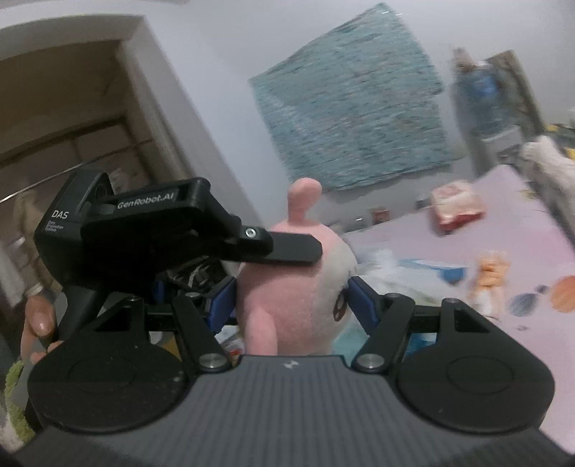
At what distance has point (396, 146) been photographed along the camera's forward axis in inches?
63.95

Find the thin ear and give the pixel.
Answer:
(306, 201)

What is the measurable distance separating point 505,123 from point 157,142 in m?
2.193

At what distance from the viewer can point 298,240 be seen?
5.57 inches

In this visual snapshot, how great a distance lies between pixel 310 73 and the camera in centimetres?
166.9

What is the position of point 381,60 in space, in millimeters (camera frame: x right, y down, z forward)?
(580, -1014, 1428)

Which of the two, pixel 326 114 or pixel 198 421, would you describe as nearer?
pixel 198 421

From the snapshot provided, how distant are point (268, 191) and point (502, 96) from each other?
163.1cm

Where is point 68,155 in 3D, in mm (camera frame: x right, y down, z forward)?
(-2296, -662, 2012)

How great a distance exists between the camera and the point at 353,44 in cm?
145.7

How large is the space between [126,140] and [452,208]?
3.086m

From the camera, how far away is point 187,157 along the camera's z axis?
1.622 metres

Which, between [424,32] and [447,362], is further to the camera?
[424,32]

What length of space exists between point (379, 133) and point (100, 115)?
9.223ft

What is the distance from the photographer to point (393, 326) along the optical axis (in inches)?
2.88

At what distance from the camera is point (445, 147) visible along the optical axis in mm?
1474

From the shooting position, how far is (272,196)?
1.841 metres

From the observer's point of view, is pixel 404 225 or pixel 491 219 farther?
pixel 404 225
